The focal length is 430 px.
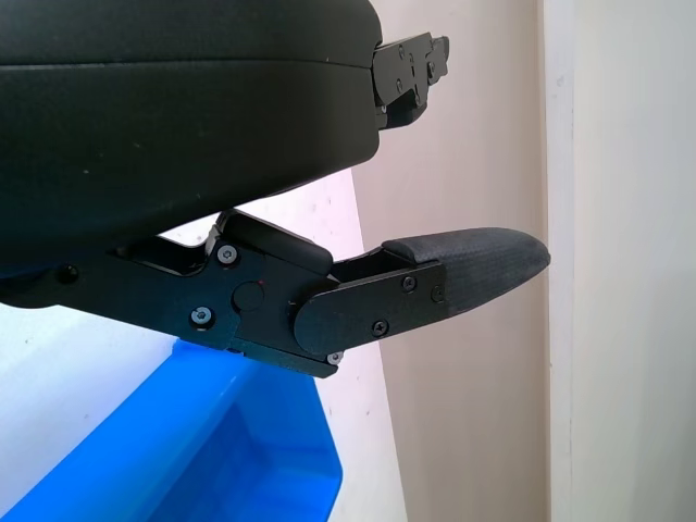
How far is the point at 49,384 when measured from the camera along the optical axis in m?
0.197

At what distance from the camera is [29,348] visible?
0.617ft

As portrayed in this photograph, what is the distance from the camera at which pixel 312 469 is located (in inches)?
12.74

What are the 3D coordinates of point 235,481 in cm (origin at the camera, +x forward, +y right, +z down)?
(31.4, -8.3, 16.6)

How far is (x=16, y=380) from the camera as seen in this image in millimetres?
183

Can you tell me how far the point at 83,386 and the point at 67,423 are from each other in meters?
0.018

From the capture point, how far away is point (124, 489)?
18.1cm

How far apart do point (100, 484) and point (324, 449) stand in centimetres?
16.3

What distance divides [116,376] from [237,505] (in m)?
0.147

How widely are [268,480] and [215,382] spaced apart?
0.141 m

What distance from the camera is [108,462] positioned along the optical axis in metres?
0.196

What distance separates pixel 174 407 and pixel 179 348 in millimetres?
52

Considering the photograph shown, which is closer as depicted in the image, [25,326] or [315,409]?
[25,326]

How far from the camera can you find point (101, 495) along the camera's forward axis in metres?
0.180

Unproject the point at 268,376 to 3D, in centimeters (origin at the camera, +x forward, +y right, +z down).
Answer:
(29.1, -5.4, 8.2)

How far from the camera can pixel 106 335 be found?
0.225m

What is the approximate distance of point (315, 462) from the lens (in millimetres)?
321

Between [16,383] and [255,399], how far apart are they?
152 mm

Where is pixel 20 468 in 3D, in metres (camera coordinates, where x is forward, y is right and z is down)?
(0.184, -0.142, 0.092)
